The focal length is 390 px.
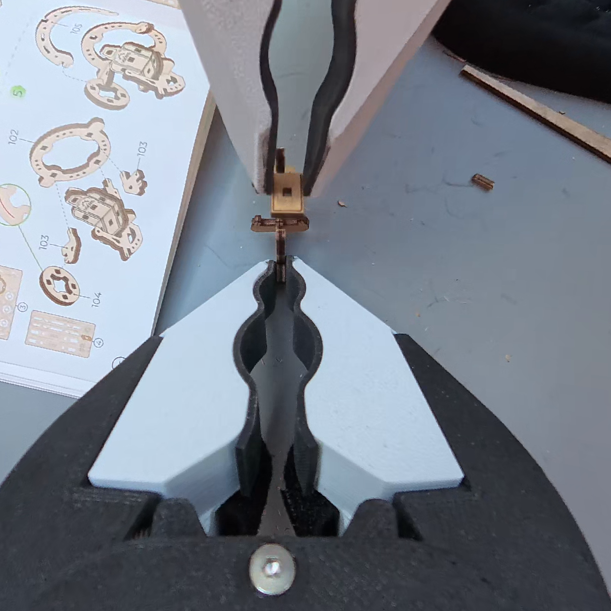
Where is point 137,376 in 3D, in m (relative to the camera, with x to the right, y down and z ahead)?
(-0.037, 0.015, 0.083)

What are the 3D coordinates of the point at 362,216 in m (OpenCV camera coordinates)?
(0.023, -0.038, 0.162)

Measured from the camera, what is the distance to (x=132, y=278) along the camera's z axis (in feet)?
0.461

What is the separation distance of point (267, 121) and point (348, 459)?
7.8 cm

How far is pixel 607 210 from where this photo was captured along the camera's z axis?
0.578 ft

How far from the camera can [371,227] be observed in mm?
162

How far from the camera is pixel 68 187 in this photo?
136 millimetres

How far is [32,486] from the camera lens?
0.203 ft

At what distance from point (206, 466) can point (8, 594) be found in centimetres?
2.9

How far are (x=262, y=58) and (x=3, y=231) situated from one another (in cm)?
11.5

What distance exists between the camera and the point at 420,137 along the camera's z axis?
0.553 ft

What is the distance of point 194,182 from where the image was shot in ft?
0.507

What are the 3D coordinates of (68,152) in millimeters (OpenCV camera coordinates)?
(-87, -56, 135)

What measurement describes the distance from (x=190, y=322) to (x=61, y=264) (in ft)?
0.245

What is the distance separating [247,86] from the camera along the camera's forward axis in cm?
8.9

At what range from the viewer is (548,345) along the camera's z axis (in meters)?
0.168

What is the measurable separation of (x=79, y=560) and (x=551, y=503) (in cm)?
7.1
